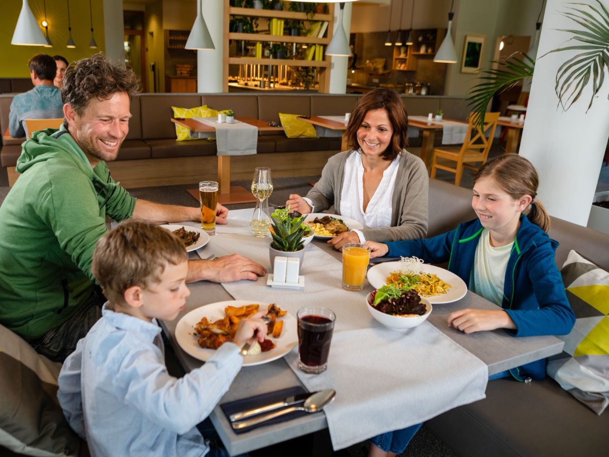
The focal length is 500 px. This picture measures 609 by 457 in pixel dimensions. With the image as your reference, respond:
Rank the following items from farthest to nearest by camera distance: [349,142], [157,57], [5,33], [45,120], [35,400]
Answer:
[157,57] → [5,33] → [45,120] → [349,142] → [35,400]

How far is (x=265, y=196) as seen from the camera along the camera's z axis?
6.38 feet

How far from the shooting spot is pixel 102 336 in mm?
1033

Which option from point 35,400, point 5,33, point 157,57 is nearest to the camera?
point 35,400

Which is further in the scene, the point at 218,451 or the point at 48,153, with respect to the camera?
the point at 48,153

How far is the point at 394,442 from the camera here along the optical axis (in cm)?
148

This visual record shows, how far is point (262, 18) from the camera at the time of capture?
279 inches

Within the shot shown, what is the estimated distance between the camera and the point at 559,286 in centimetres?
145

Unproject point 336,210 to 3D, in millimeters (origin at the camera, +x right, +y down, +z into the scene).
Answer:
(153, -86, 2404)

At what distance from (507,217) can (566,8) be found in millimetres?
1861

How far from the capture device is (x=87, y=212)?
4.61ft

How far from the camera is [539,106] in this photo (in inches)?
118

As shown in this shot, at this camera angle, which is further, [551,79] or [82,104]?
[551,79]

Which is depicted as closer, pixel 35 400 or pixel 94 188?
pixel 35 400

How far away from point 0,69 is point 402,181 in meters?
10.3

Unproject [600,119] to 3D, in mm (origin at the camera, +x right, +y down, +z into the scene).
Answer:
(1676, -618, 2818)

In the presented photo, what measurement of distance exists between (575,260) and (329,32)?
625 cm

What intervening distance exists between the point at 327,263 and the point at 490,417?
0.67 metres

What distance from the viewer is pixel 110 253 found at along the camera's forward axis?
3.41ft

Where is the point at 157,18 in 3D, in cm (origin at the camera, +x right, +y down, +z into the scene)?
(-350, -501, 1188)

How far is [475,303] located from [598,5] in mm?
2215

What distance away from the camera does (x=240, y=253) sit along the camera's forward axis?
5.54 ft

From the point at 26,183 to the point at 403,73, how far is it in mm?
10745
